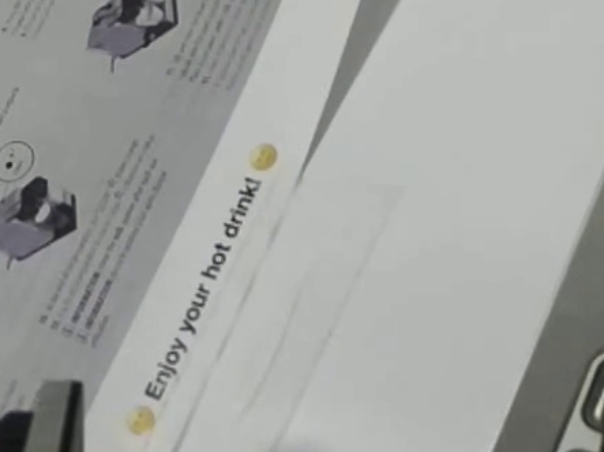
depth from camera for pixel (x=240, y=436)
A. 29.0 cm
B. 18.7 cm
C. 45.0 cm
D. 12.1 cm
B
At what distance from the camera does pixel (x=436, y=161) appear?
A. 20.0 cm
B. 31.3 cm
A
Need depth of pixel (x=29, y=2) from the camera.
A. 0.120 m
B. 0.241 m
B
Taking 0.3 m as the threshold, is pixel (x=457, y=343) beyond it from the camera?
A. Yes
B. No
B
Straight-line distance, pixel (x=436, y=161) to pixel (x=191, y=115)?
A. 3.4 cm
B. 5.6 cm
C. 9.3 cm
B
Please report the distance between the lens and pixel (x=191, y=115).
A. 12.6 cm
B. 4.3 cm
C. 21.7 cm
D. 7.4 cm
C
